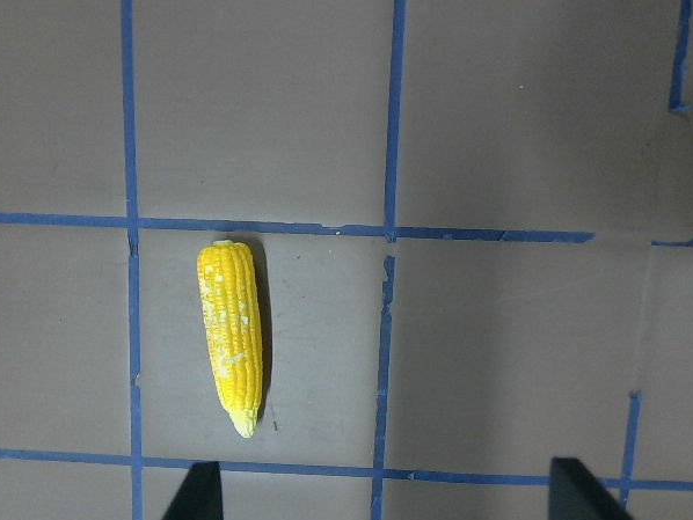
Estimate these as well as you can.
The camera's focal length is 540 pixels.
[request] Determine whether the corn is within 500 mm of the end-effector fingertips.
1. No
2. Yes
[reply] 2
